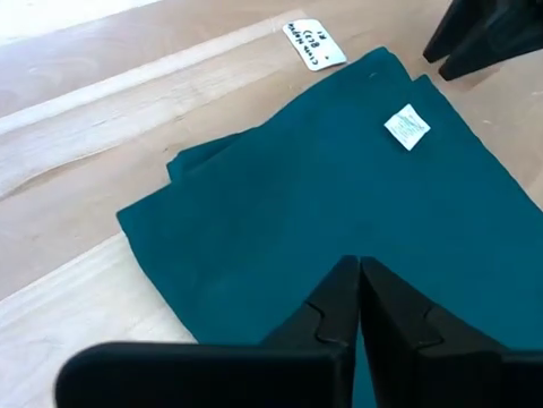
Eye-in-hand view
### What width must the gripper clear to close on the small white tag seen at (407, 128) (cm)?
About 2.6 centimetres.

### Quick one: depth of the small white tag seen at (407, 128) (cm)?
About 28.1 centimetres.

